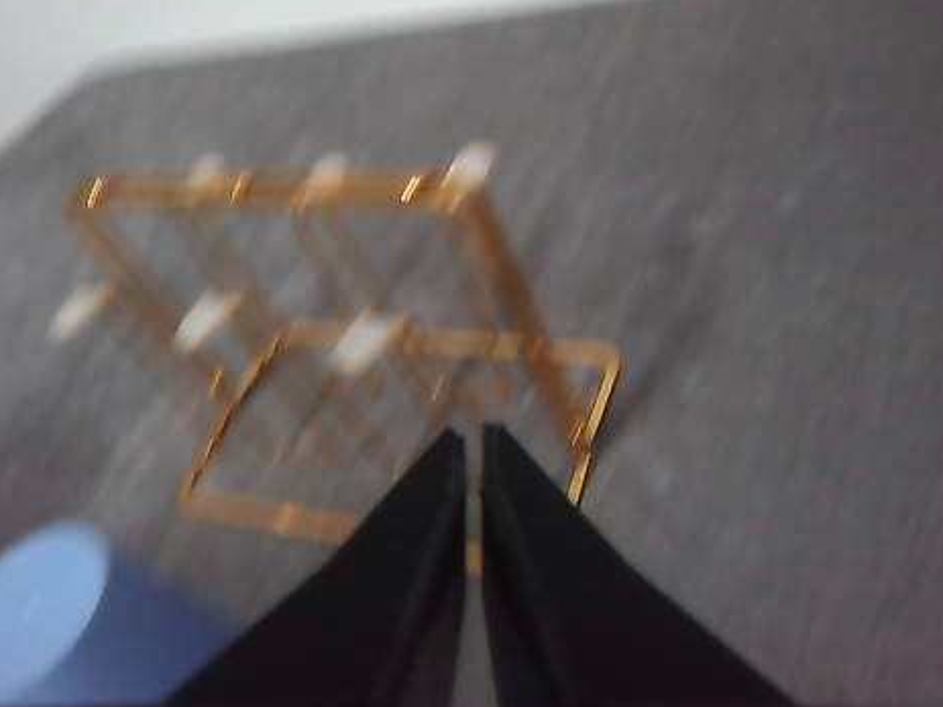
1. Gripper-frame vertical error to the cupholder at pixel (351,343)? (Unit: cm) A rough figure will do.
It's 7 cm down.
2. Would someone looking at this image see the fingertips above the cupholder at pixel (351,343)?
No.
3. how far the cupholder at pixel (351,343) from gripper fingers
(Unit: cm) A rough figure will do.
Something like 19 cm.
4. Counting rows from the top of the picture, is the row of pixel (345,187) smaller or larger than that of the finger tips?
The row number is smaller for pixel (345,187).
